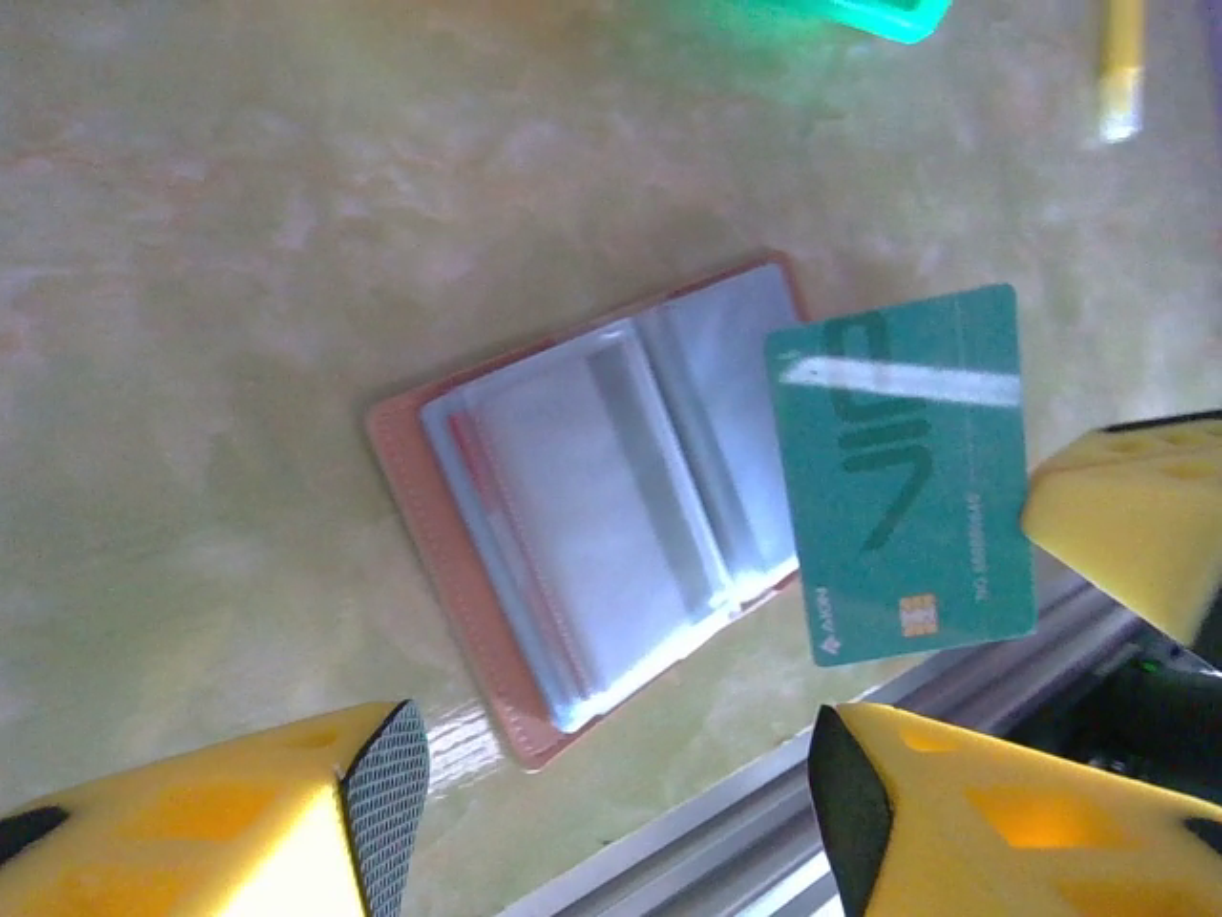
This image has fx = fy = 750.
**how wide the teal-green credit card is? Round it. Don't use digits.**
five centimetres

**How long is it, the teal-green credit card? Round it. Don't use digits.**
eight centimetres

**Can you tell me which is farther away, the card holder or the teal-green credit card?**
the card holder

